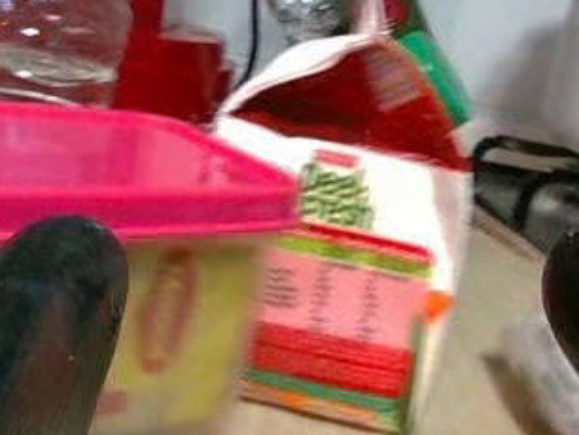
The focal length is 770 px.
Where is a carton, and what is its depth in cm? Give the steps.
Position in the image: (358, 261)
Endpoints: (331, 37), (371, 430)
Apparent span = sqrt((371 - 331)^2 + (430 - 37)^2) = 395 px
True span ≈ 9.6 cm
Depth = focal length * true span / apparent span = 770 * 9.6 / 395 = 18.7 cm
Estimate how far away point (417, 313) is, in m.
0.181
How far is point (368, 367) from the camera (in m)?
0.182
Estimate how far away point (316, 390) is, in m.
0.184
